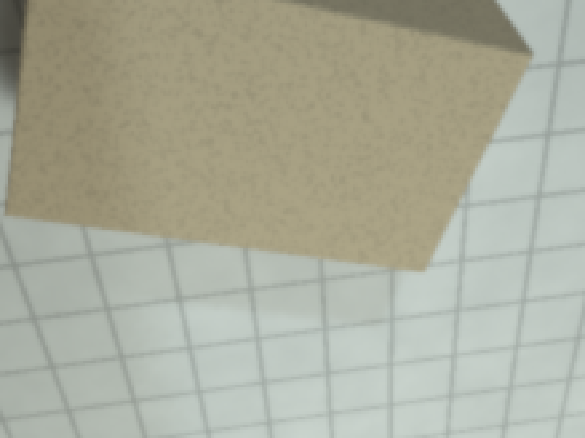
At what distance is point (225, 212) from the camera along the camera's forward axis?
0.265 metres

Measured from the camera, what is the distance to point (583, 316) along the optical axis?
40.1 centimetres

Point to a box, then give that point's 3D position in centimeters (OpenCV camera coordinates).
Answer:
(249, 81), at (-1.2, -3.8, 23.7)

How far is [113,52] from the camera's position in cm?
22.7

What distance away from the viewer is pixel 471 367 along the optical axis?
415mm

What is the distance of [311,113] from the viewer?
0.809 feet

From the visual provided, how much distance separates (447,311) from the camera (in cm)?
38.8
